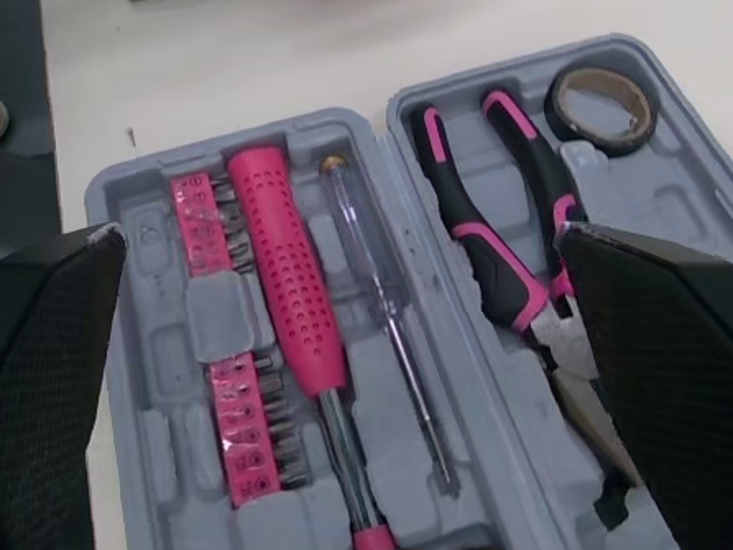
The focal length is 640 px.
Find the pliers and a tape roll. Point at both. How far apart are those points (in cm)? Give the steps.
Pliers: at (536, 311), depth ≈ 22.5 cm
Tape roll: at (599, 81), depth ≈ 27.6 cm
Difference across the image ≈ 10.1 cm
Depth difference = 27.6 - 22.5 = 5.1 cm
Total distance = √(difference across the image² + depth difference²) = √(10.1² + 5.1²) = 11.3 cm
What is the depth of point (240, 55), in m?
0.317
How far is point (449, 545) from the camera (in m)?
0.199
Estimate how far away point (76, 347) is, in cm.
8.0
